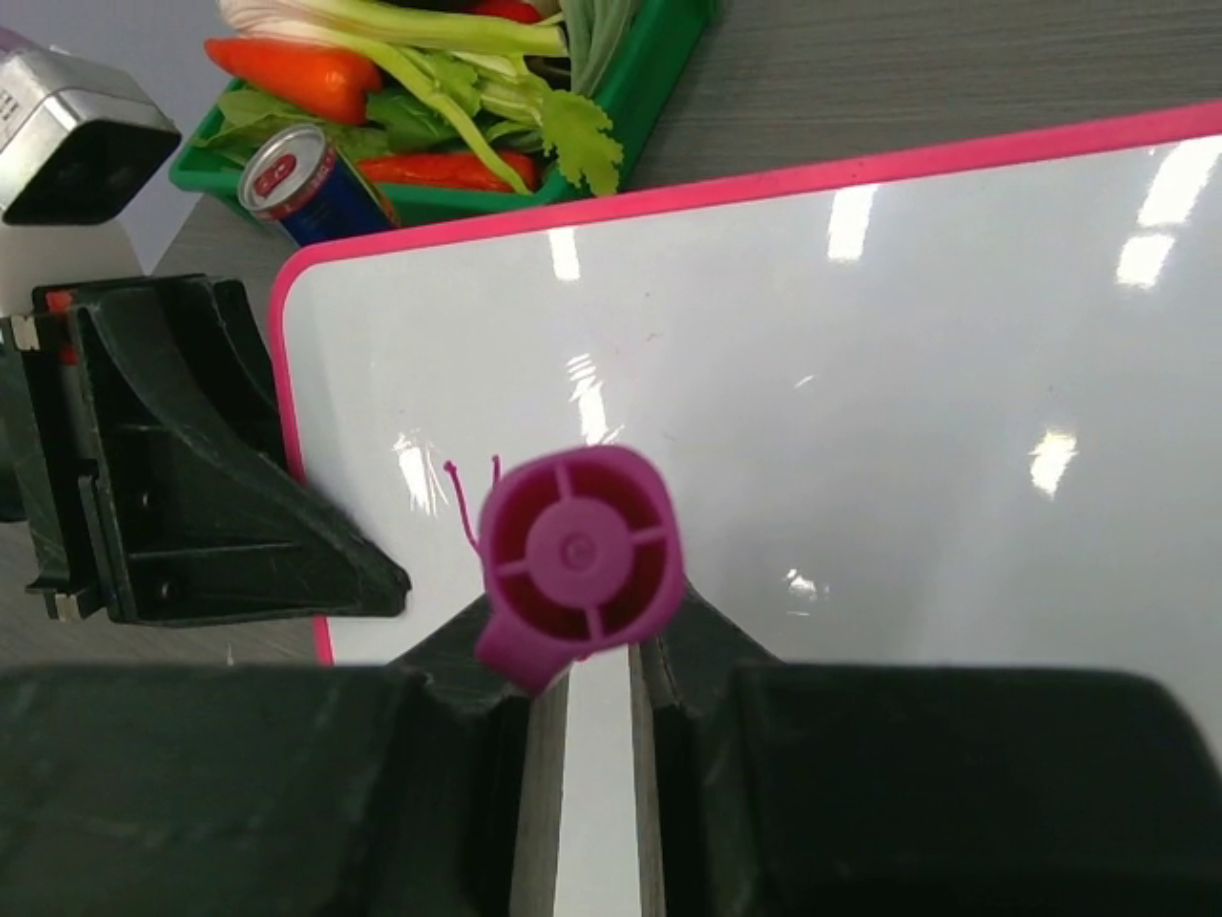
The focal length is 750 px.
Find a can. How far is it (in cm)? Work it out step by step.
Pixel: (298, 182)
Edge pixels: (283, 229), (352, 165)
Size in pixels = √((352 - 283)² + (229 - 165)²) = 94 px
Physical size ≈ 4.4 cm
Depth = focal length · physical size / size in pixels = 750 · 4.4 / 94 = 35.1 cm
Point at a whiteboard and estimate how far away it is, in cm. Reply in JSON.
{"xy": [923, 402], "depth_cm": 15.9}
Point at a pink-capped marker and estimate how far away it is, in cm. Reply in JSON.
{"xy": [579, 549], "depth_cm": 5.9}
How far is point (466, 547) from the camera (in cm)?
22.2
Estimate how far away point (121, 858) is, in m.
0.03
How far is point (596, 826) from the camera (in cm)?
22.1
